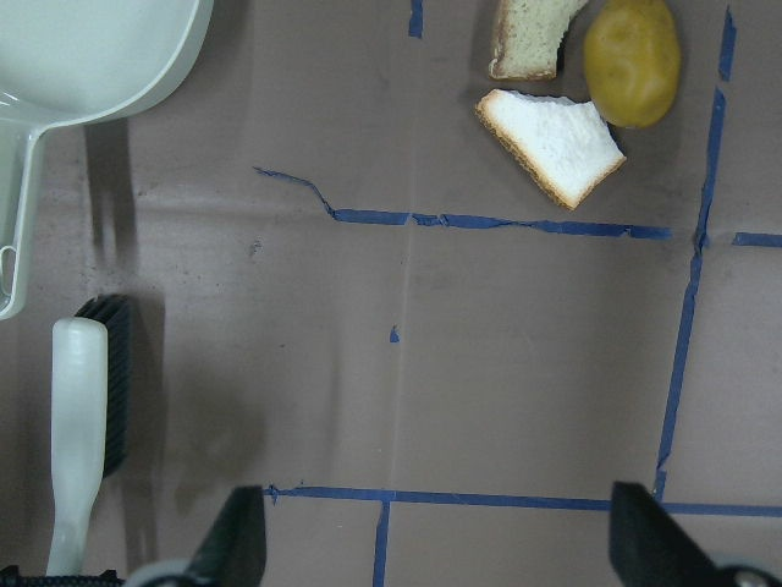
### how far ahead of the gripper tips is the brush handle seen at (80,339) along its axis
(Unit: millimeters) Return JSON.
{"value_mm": 245}

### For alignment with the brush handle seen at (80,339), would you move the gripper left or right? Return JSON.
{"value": "left"}

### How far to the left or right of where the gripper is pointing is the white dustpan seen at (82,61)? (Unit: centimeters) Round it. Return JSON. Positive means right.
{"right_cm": -25}

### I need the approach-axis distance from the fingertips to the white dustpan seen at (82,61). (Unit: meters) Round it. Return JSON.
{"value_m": 0.29}

